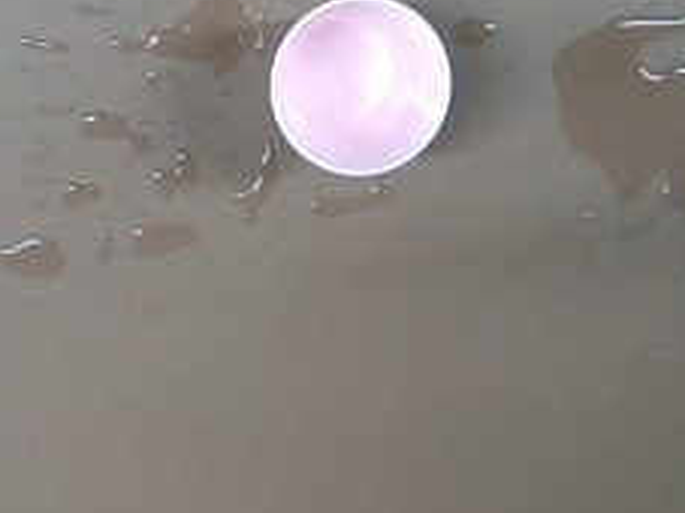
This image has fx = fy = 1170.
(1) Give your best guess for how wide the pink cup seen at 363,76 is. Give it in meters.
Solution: 0.077 m
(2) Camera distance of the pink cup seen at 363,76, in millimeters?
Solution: 518 mm
